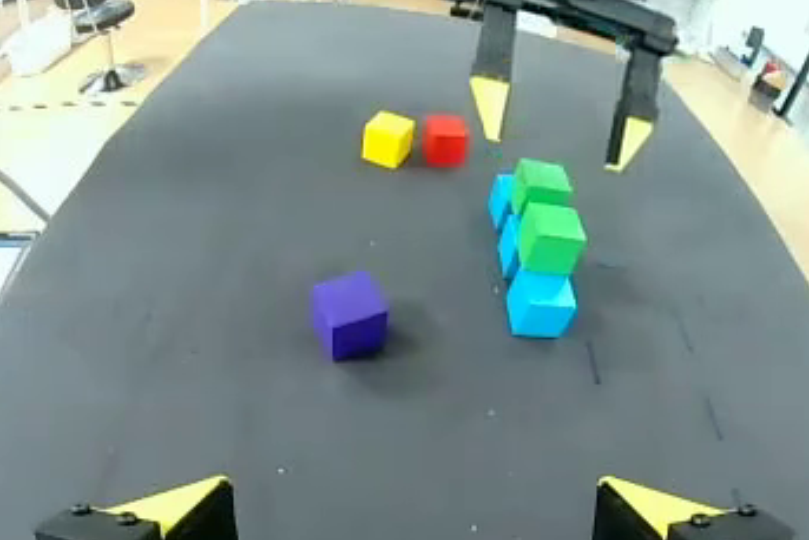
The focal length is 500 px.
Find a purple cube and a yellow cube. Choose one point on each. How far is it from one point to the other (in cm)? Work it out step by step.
Purple cube: pixel (347, 303), depth ≈ 24.9 cm
Yellow cube: pixel (387, 133), depth ≈ 36.0 cm
Difference in the image plane ≈ 13.1 cm
Depth difference = 36.0 - 24.9 = 11.1 cm
Total distance = √(difference in the image plane² + depth difference²) = √(13.1² + 11.1²) = 17.2 cm
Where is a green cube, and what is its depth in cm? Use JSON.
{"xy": [550, 234], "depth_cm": 26.5}
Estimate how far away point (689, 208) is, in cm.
43.6
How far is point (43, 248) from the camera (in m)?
0.268
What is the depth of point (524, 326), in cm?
28.7
